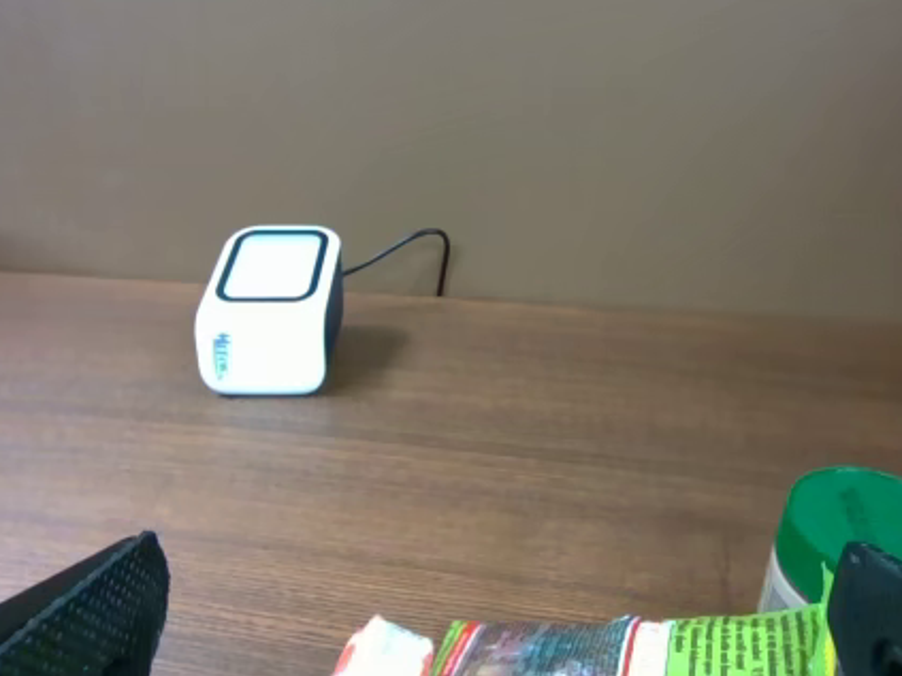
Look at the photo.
What is the lateral distance, with direction, from the gripper tips to the green packet in cm?
Answer: 7.9 cm right.
What advance is still needed to bring the fingertips level with the green packet in cm?
Answer: Approx. 8.3 cm.
